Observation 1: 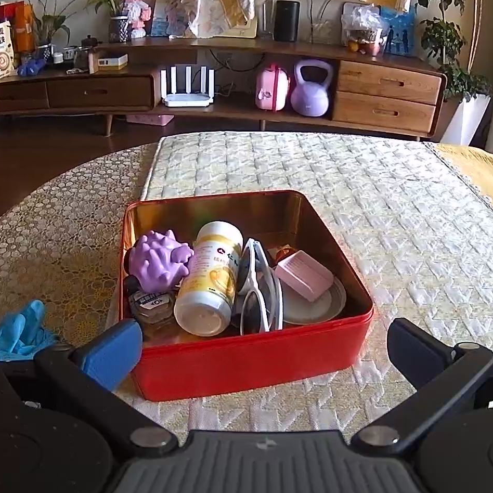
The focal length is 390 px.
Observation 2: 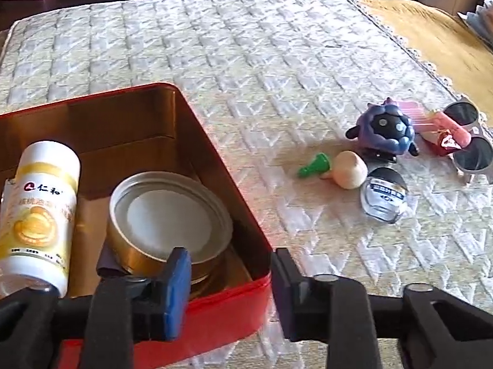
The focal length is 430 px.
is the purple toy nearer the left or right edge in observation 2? right
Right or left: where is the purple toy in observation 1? left
